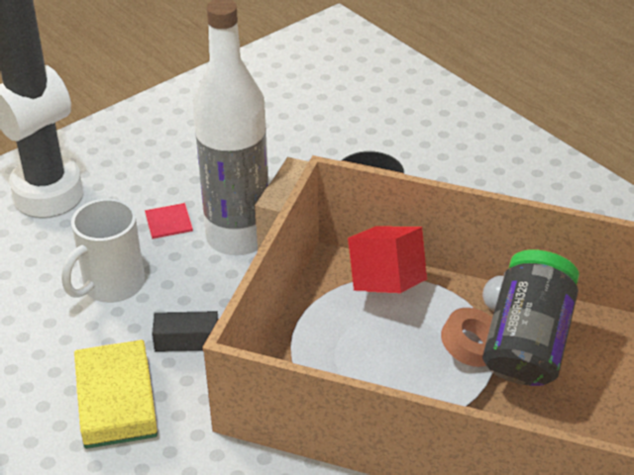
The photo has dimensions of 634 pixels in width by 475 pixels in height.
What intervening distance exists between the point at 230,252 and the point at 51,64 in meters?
2.135

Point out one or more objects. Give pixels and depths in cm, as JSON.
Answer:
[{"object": "box", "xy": [182, 330], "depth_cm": 127.7}, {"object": "tile", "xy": [168, 221], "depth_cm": 144.1}]

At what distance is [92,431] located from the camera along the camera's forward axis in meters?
1.184

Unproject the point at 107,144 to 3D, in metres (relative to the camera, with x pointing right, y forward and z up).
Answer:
(-0.263, 1.558, 0.116)

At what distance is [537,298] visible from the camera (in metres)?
1.187

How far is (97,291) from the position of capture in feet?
4.399

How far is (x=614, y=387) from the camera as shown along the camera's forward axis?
1.246m

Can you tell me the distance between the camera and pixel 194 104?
51.04 inches

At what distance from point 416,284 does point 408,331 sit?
0.166 feet

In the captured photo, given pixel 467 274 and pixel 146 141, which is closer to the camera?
pixel 467 274

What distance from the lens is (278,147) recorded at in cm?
154.9

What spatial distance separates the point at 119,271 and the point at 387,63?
1.793 ft

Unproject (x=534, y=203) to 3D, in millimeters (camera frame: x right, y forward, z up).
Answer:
(224, 1279, 35)

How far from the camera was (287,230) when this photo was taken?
50.50 inches

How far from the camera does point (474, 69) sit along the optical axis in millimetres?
3338

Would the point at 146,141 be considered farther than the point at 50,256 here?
Yes

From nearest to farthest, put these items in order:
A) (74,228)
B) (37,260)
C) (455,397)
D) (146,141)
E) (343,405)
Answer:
(343,405)
(455,397)
(74,228)
(37,260)
(146,141)

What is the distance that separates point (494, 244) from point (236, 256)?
0.291m
